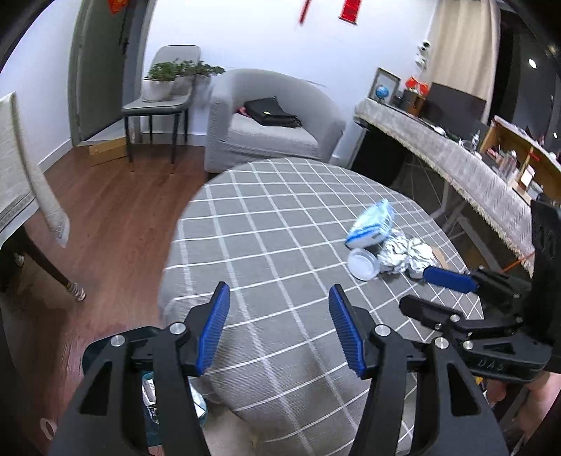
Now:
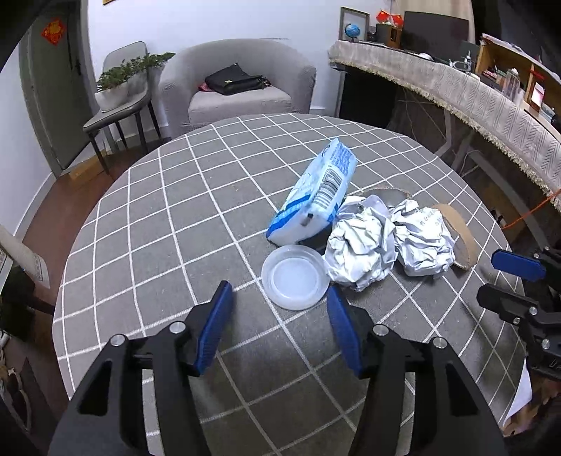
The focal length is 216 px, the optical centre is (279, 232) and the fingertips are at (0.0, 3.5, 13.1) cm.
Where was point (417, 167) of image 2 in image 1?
[418, 224]
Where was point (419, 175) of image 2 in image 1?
[419, 229]
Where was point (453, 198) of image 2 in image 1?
[439, 246]
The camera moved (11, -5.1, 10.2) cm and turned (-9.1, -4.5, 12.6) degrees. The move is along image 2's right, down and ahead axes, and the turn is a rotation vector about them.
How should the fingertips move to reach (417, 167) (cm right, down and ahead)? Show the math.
In image 1: (418, 224)
Lens distortion: too large to triangulate
Depth by eye ≈ 22.8 cm
Right of the camera ≈ 18.0 cm
Down from the camera ≈ -8.4 cm
Offset = (right, down, depth) - fingertips = (18.0, -8.4, 22.8) - (0.0, 3.5, 13.1) = (18.0, -11.9, 9.7) cm
Between the fingers? no
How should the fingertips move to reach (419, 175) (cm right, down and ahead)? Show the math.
In image 1: (419, 229)
Lens distortion: too large to triangulate
Depth by eye ≈ 21.7 cm
Right of the camera ≈ 17.2 cm
Down from the camera ≈ -7.0 cm
Offset = (right, down, depth) - fingertips = (17.2, -7.0, 21.7) - (0.0, 3.5, 13.1) = (17.2, -10.5, 8.6) cm
Between the fingers? no
